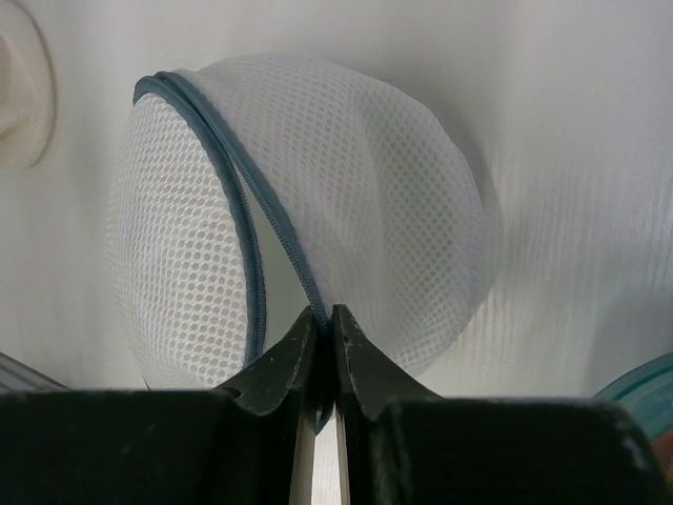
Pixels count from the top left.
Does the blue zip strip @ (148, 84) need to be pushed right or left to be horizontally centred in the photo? Right.
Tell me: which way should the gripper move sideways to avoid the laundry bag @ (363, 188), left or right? Left.
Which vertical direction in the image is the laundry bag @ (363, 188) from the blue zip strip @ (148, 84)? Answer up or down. Down.
